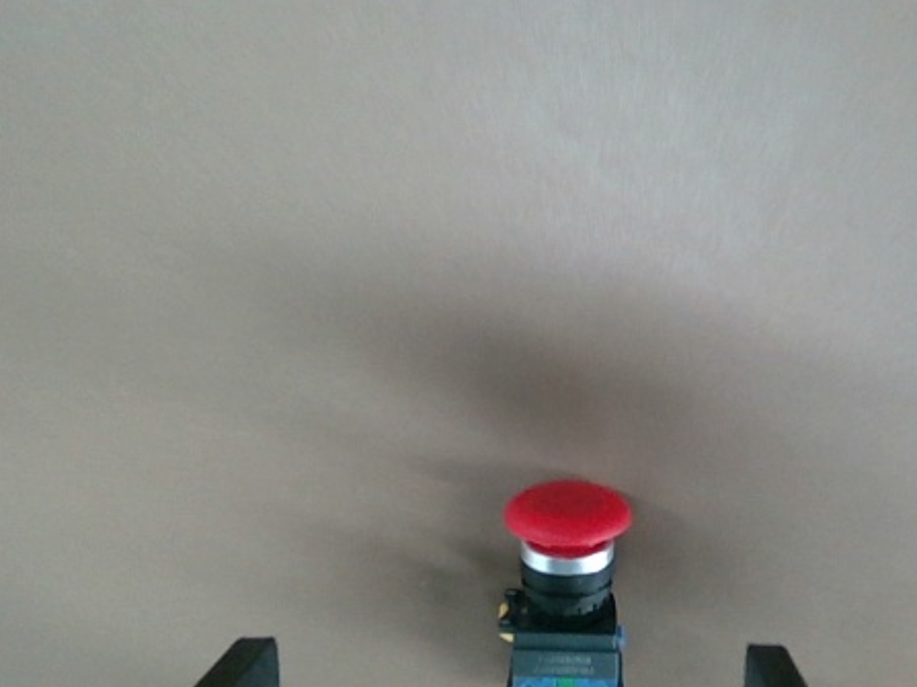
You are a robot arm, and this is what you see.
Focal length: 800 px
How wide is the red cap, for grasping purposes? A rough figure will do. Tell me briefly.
I'd say 37 mm.
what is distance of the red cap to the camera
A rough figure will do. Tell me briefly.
The depth is 231 mm.
